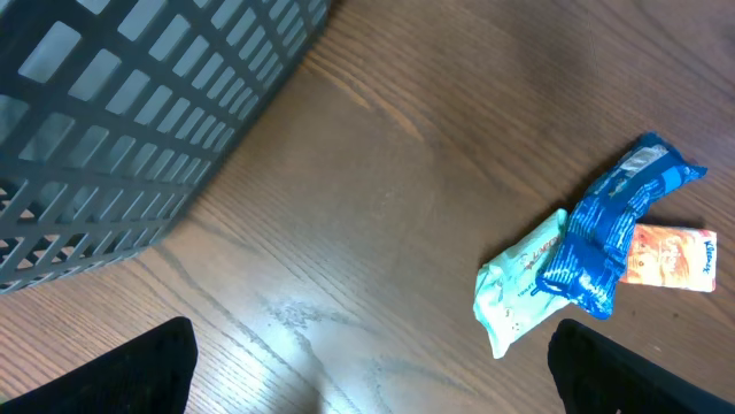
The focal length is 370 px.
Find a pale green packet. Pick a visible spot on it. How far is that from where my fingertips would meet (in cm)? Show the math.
Where the fingertips would meet: pixel (366, 340), depth ≈ 9.5 cm
Pale green packet: pixel (513, 305), depth ≈ 32.5 cm
Forward = object depth − fingertip depth = 32.5 − 9.5 = 23.0 cm
Right of the fingertips ≈ 12.7 cm
Down from the fingertips ≈ 5.1 cm
Total distance = √(forward² + right² + down²) = √(23.0² + 12.7² + 5.1²) = 26.8 cm
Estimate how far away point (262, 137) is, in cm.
38.2
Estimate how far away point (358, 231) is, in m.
0.371
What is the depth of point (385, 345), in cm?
36.4
